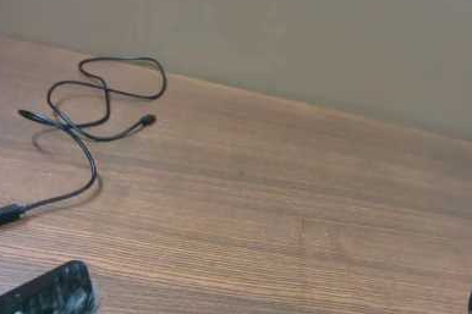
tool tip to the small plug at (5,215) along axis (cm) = 17
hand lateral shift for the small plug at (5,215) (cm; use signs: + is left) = 21
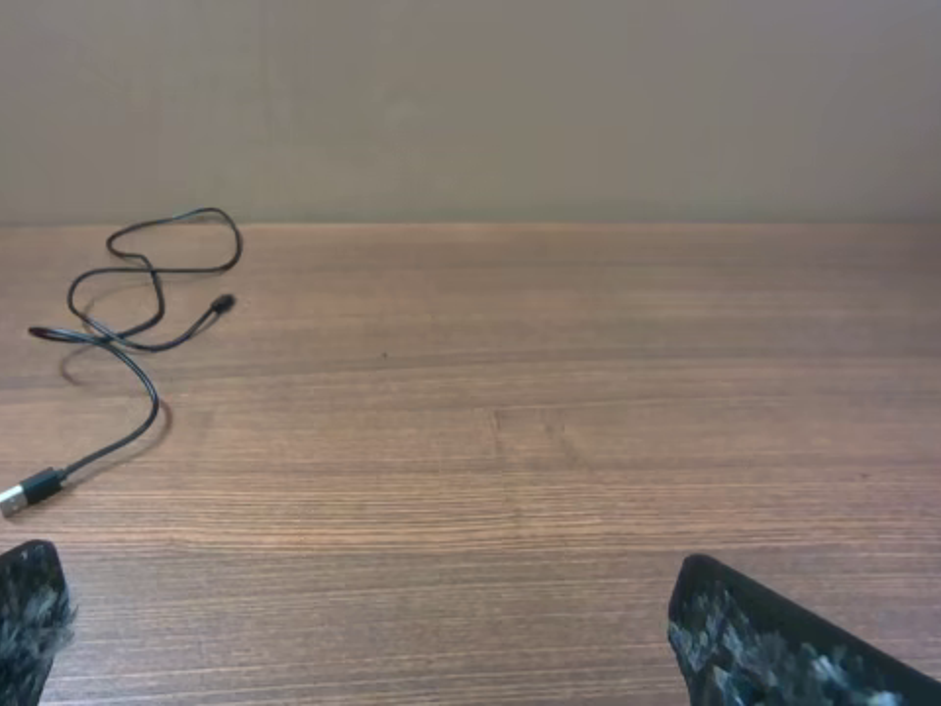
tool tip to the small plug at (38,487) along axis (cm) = 18
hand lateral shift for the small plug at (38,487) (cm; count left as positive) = 17
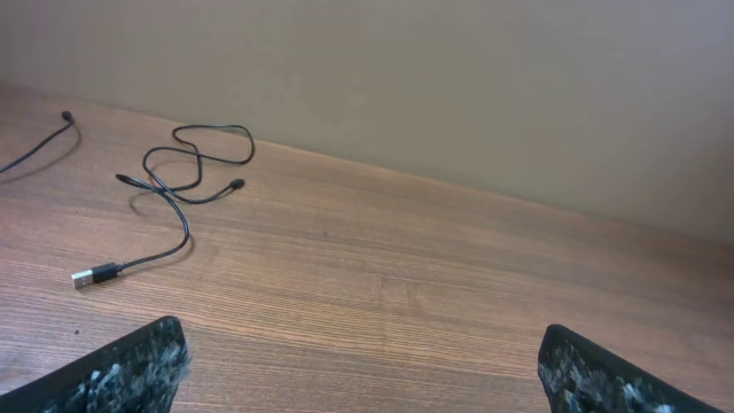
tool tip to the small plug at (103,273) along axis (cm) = 17
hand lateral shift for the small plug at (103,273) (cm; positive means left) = 21
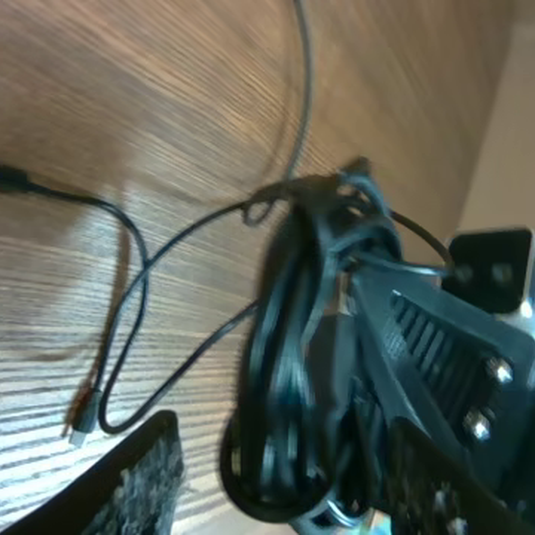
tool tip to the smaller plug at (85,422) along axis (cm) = 11
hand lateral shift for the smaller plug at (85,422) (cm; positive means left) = 10
